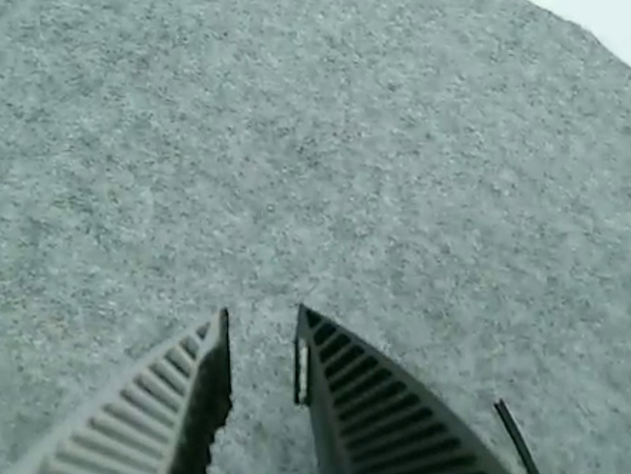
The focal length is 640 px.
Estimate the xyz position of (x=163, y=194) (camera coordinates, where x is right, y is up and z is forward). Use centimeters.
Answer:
(-5.7, 1.6, 24.0)

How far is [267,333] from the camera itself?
0.224 meters

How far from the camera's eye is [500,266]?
26.7 centimetres

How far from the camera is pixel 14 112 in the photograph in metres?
0.238

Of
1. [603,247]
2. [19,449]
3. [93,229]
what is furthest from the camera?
[603,247]

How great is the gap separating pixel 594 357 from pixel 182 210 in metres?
0.170

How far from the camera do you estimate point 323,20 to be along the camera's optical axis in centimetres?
31.2

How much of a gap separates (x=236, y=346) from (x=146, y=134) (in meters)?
0.092

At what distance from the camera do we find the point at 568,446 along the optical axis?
0.235 metres

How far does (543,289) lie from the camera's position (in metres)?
0.268

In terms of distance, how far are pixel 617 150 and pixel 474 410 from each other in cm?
16.6

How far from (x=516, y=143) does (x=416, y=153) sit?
0.054 m

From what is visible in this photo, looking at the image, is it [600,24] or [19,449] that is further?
[600,24]

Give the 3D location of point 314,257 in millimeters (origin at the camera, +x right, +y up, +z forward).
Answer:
(0, -8, 245)

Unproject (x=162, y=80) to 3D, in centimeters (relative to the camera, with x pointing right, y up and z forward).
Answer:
(-6.4, 6.5, 26.6)

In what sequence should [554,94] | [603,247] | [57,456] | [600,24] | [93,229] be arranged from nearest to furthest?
[57,456]
[93,229]
[603,247]
[554,94]
[600,24]

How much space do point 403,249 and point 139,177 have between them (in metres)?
0.106

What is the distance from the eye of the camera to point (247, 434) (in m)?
0.205

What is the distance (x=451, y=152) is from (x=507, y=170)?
0.027 meters

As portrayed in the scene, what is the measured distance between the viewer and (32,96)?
0.244 m

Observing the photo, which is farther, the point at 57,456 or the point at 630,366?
the point at 630,366

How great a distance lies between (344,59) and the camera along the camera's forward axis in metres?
0.304

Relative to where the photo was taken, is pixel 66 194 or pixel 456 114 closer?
pixel 66 194
